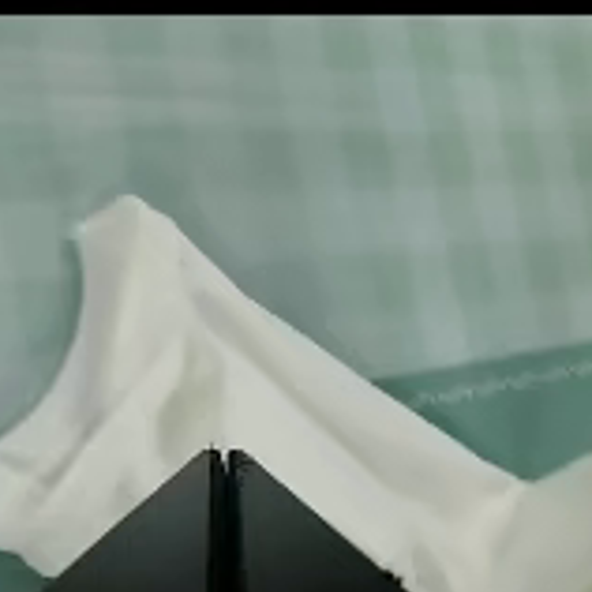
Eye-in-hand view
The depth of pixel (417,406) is 23.0 inches.
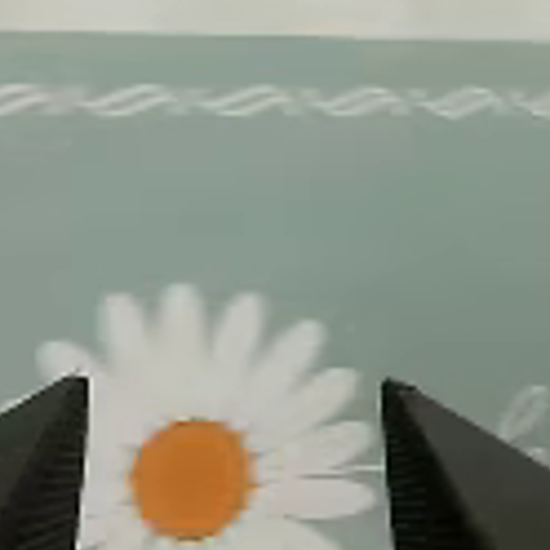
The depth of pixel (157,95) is 11.6 inches.
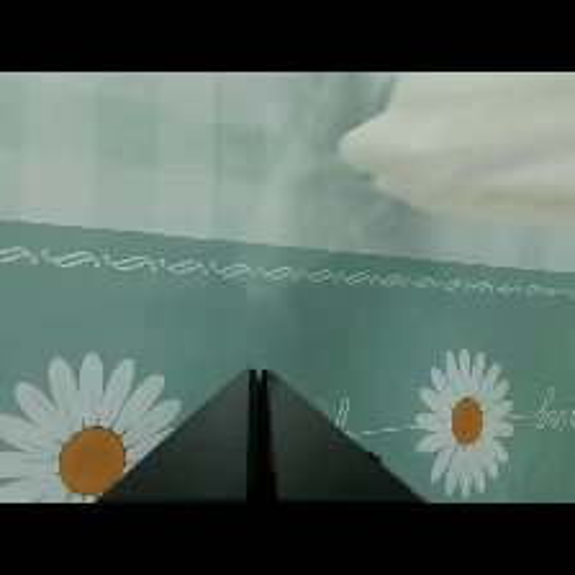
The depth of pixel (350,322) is 17.5 inches.
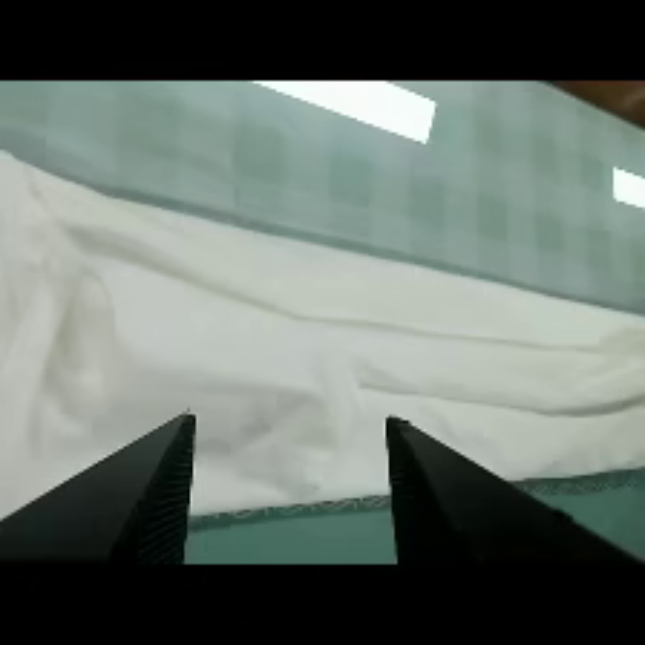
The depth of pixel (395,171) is 20.5 inches.
